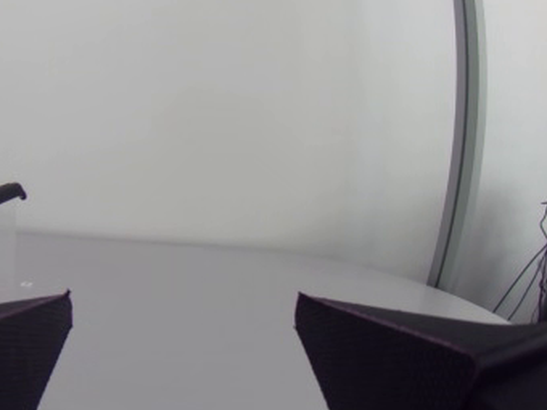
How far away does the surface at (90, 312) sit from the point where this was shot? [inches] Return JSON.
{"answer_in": 16.9}
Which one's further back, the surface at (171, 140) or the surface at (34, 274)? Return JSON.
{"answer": "surface at (171, 140)"}
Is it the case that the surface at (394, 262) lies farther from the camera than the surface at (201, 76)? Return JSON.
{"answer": true}
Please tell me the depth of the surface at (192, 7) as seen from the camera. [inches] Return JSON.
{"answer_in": 27.4}
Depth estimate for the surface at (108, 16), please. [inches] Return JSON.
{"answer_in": 25.7}
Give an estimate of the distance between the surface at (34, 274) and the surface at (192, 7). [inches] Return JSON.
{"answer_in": 24.5}
